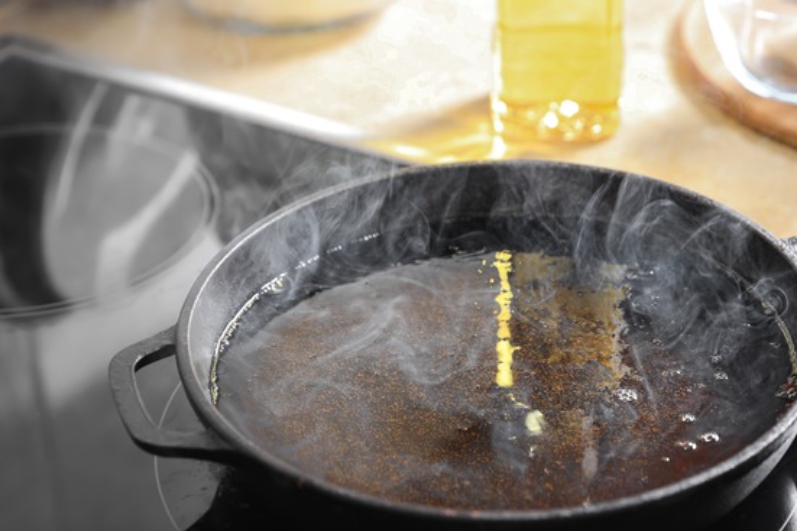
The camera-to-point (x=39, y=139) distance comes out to 100.1 cm.
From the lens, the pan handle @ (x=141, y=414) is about 65.8 cm away.
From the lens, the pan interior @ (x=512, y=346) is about 76.2 cm away.
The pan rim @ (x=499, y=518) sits 60.2 cm from the camera.
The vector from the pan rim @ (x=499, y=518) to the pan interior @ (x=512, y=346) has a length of 17.0 cm.
